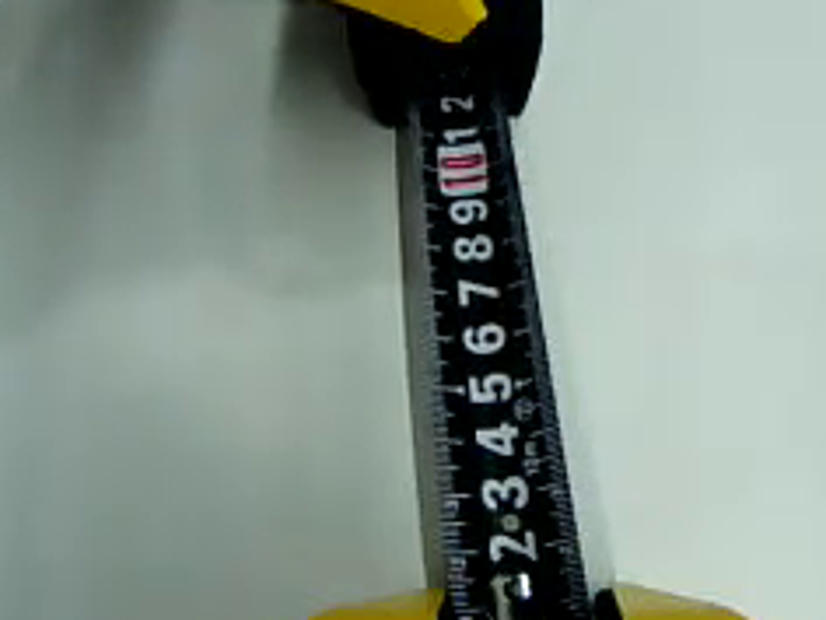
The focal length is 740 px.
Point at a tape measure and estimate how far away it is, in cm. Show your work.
Position in the image: (495, 478)
Edge pixels: (417, 395), (548, 372)
Span in pixels = sqrt((548 - 417)^2 + (395 - 372)^2) = 133 px
Physical span: about 2.4 cm
Depth = focal length * physical span / span in pixels = 740 * 2.4 / 133 = 13.4 cm
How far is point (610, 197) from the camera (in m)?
0.169
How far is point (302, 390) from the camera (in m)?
0.147
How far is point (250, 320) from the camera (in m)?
0.154
